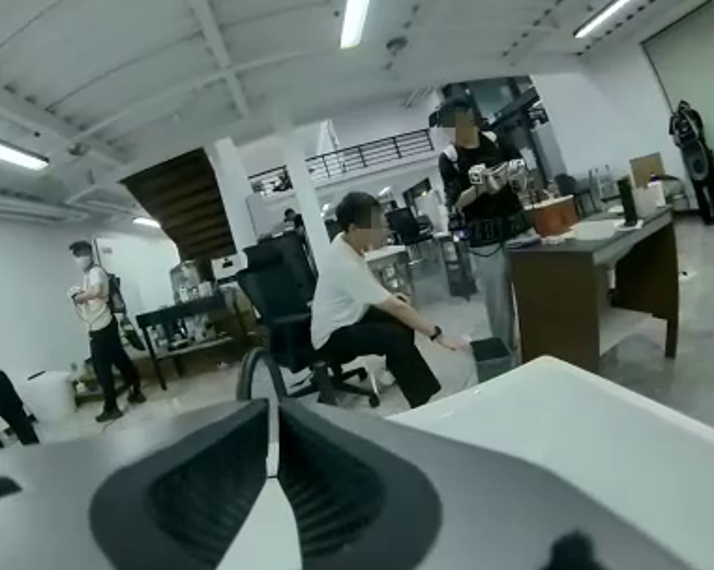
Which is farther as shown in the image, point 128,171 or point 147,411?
point 128,171

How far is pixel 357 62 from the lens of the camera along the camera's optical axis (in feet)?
9.252

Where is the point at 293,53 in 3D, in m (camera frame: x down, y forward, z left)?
(-2.137, 2.097, 0.462)

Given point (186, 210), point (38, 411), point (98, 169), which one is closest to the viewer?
point (38, 411)

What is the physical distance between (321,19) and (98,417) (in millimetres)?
4354

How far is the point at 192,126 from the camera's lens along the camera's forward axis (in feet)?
8.681

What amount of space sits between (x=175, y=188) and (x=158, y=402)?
3.049 m

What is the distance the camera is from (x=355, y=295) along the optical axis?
4.614 feet

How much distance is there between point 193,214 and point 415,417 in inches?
178.05

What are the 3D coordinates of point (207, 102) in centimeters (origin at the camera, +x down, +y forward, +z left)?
(-203.5, 243.1, 154.3)

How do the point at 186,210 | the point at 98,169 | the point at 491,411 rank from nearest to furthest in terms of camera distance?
the point at 491,411 → the point at 98,169 → the point at 186,210

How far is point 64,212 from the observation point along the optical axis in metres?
2.524

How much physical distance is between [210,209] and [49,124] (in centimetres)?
275.7

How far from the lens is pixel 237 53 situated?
6.333 ft

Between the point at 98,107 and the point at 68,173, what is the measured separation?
1424 mm

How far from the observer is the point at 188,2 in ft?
3.840

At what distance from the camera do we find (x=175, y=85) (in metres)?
1.942

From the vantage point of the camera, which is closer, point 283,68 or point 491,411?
point 491,411

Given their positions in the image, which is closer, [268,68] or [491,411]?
[491,411]

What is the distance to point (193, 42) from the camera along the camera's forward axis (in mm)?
1560

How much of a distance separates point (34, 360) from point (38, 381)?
48.3 centimetres

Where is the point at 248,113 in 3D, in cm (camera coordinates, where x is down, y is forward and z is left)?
(-198.1, 272.8, 115.2)

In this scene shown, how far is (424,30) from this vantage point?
2263 mm
